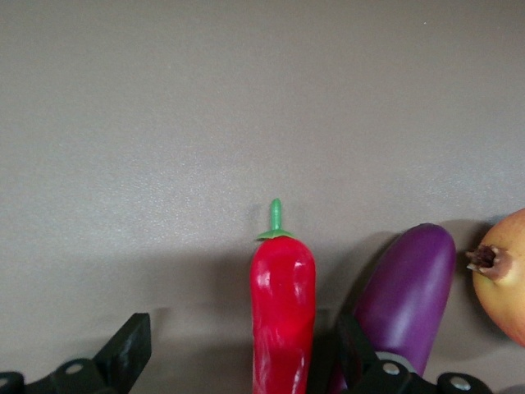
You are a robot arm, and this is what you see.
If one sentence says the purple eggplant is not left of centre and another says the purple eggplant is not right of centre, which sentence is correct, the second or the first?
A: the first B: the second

A

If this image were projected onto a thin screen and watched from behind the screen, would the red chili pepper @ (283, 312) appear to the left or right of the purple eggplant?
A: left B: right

B

